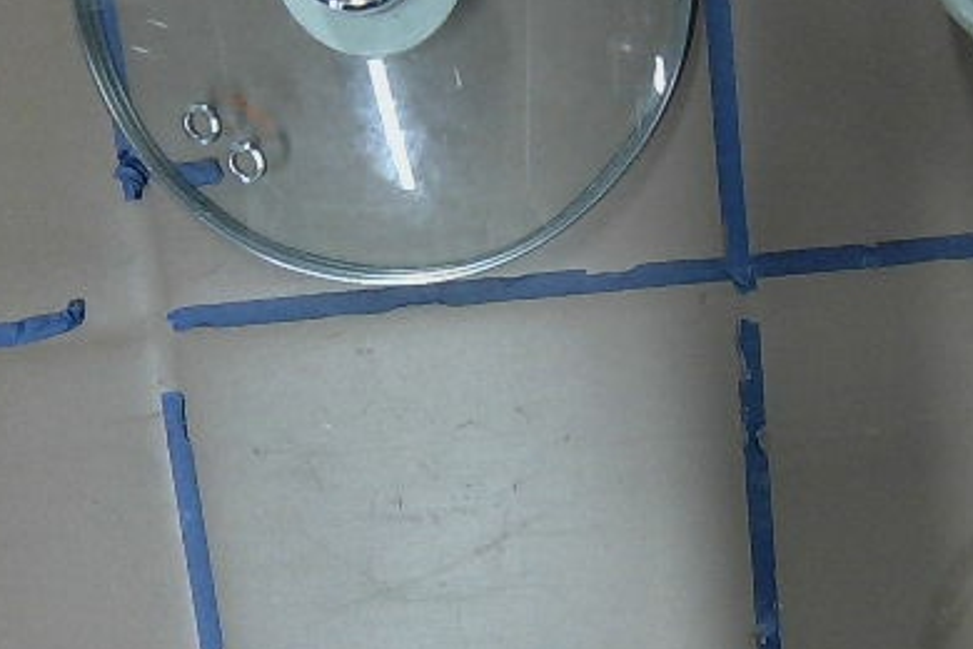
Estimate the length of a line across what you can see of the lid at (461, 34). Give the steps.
Physical size ≈ 24.0 cm
Edges: (81, 34), (692, 34)
Size in the image = 692 - 81 = 611 px
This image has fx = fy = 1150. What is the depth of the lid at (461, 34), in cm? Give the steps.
Distance from the camera = focal length · physical size / size in the image = 1150 · 24.0 / 611 = 45.2 cm
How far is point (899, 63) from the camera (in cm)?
45.6
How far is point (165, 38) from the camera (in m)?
0.456
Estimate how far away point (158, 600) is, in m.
0.498
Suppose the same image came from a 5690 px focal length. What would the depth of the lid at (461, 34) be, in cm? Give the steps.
Distance from the camera = focal length · physical size / size in the image = 5690 · 24.0 / 611 = 223.5 cm
